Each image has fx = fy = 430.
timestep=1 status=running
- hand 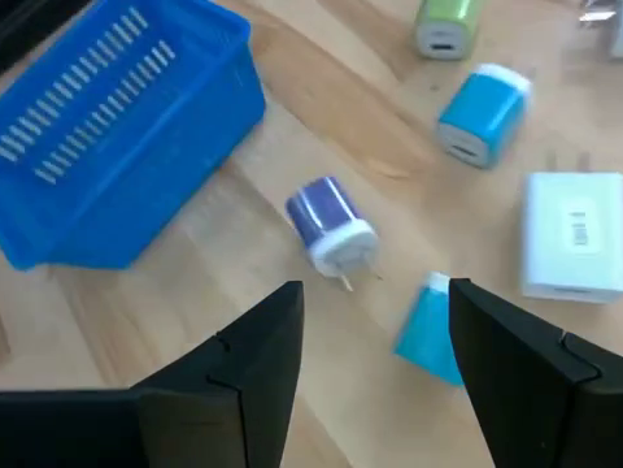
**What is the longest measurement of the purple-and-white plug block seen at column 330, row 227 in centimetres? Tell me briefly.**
Looks like 4 centimetres.

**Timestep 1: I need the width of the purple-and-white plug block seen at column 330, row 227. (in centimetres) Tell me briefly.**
3 centimetres

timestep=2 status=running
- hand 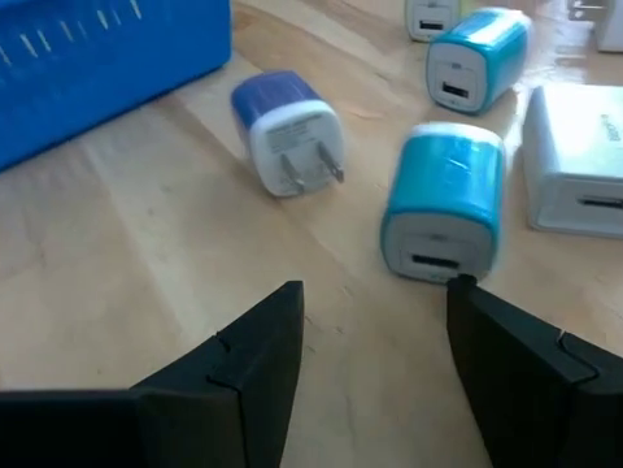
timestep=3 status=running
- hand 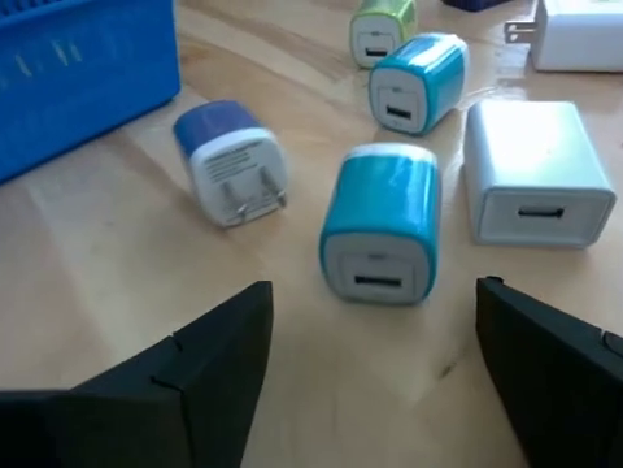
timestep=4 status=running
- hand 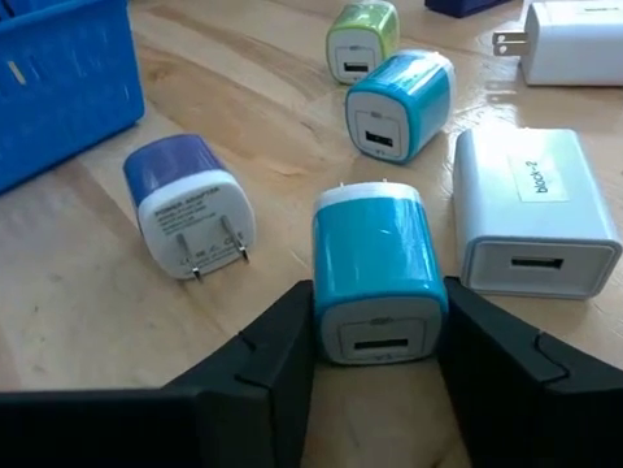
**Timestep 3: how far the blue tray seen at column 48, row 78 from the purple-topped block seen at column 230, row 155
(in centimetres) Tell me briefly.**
I'd say 10 centimetres.

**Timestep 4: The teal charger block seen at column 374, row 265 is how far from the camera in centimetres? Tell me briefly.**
Approximately 9 centimetres.

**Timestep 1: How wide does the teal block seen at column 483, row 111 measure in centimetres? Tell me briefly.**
Roughly 3 centimetres.

